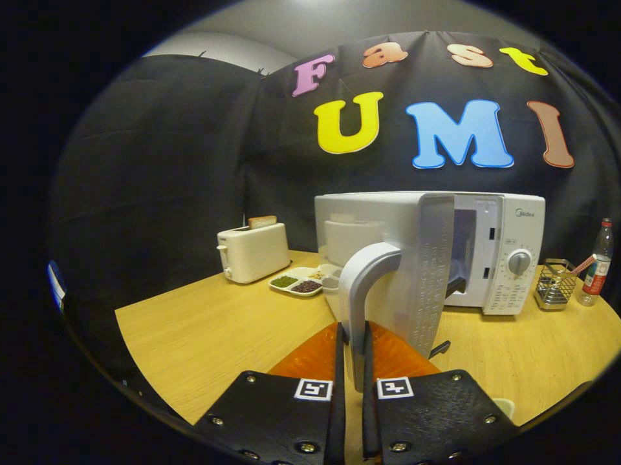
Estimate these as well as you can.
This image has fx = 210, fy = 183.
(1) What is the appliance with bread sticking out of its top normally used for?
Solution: Toasting bread
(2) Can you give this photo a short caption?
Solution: Gripper at an open microwave door
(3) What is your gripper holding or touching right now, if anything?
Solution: It is gripping the white handle of the microwave door.
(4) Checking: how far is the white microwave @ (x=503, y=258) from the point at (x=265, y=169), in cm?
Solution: 98.2 cm.
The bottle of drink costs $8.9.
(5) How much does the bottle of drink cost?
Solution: $8.9
